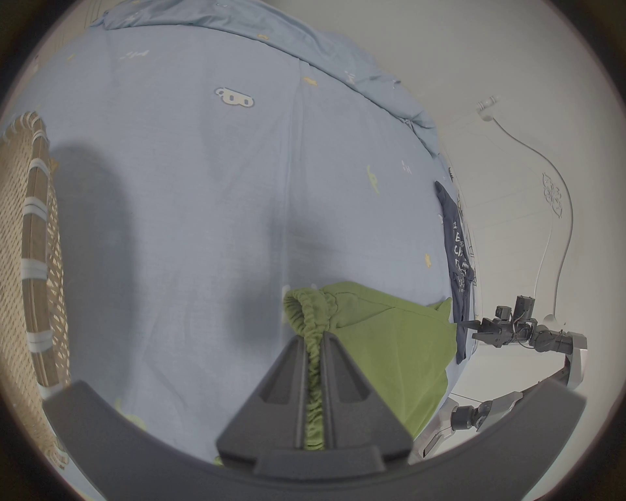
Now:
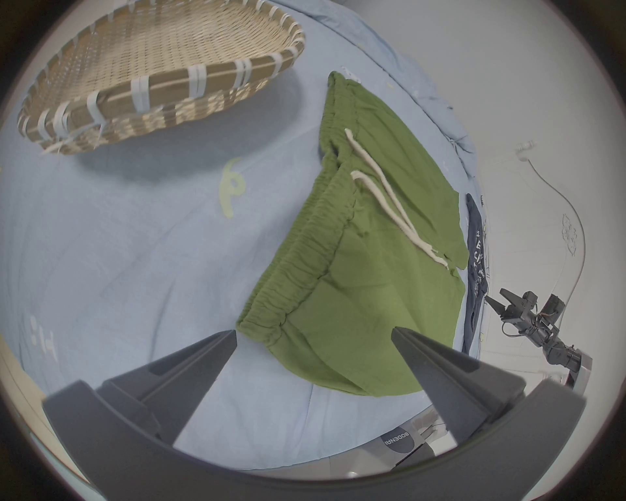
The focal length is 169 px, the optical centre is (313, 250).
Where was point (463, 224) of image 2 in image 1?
[437, 229]
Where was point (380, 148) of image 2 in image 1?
moved
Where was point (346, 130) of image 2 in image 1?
moved
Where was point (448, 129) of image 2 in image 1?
[400, 109]
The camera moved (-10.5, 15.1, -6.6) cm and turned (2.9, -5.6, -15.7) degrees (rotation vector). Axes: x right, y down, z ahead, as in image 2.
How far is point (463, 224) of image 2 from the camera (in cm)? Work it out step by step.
Match in image 1: (437, 229)
Lens distortion: too large to triangulate
Depth by eye ~ 44.9 cm
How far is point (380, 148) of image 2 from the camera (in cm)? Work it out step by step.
Match in image 1: it moved, so can't triangulate
Depth by eye ~ 17.4 cm
